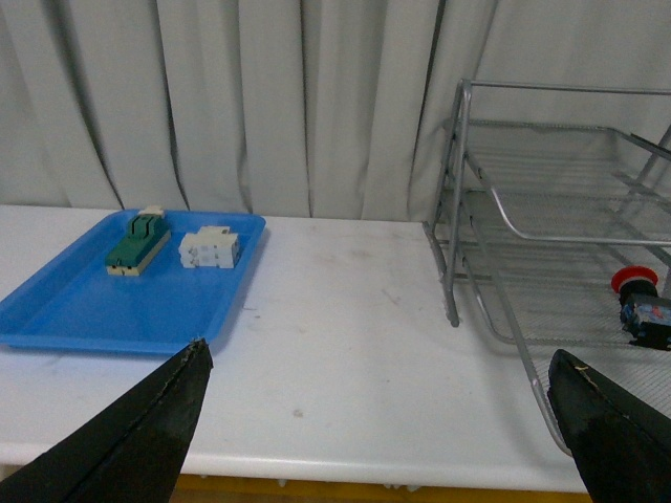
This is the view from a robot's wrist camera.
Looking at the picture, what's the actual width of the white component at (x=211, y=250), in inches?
Maybe 3.2 in.
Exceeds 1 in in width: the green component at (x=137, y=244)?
Yes.
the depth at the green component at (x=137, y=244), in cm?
The camera is 59.5 cm from the green component at (x=137, y=244).
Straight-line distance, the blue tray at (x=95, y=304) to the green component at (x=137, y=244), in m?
I'd say 0.103 m.
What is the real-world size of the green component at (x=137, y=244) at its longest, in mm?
My estimate is 113 mm.
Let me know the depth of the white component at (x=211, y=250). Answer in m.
I'd estimate 0.581 m.
